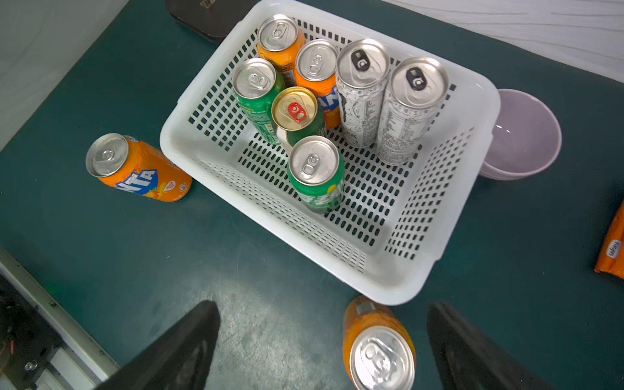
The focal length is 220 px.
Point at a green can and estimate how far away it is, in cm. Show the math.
Pixel: (315, 157)
Edges: (287, 172), (343, 176)
Size in the image = sqrt((343 - 287)^2 + (176 - 172)^2) = 56 px
Actual size ≈ 6.1 cm
Distance from the camera = focal length * actual size / size in the image = 220 * 6.1 / 56 = 24.0 cm
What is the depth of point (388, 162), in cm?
33.4
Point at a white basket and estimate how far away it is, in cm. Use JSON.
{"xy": [378, 242], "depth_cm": 32.0}
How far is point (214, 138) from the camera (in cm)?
34.2
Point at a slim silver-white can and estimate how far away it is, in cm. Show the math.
Pixel: (417, 88)
Edges: (384, 99), (430, 120)
Size in the image = sqrt((430 - 384)^2 + (120 - 99)^2) = 51 px
Actual size ≈ 5.0 cm
Distance from the camera = focal length * actual size / size in the image = 220 * 5.0 / 51 = 21.6 cm
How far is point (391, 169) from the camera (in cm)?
34.7
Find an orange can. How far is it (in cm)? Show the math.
Pixel: (128, 165)
Edges: (131, 192), (146, 143)
Size in the image = sqrt((146 - 131)^2 + (192 - 143)^2) = 51 px
Actual size ≈ 6.4 cm
Distance from the camera = focal length * actual size / size in the image = 220 * 6.4 / 51 = 27.6 cm
